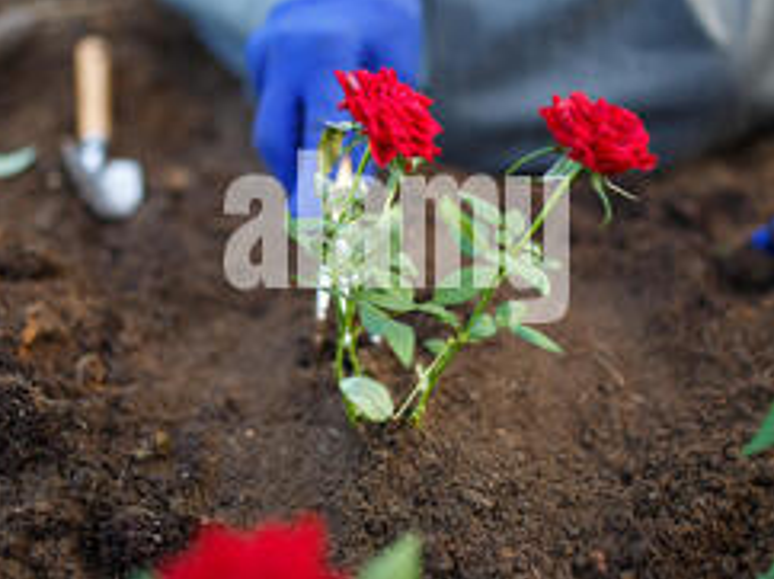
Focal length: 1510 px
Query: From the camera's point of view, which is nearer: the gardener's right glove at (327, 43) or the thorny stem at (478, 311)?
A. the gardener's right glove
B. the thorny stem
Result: B
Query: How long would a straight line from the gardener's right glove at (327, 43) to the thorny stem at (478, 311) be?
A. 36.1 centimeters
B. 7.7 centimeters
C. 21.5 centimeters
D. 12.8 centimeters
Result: C
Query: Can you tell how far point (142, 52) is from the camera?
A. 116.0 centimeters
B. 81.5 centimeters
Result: A
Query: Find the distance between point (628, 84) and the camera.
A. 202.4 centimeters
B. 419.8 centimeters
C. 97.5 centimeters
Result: C
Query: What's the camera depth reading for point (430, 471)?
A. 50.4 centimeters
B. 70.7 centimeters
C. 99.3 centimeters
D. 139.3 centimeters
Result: B
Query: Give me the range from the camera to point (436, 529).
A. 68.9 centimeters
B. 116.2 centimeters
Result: A
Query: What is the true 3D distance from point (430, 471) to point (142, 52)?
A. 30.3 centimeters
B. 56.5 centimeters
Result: B
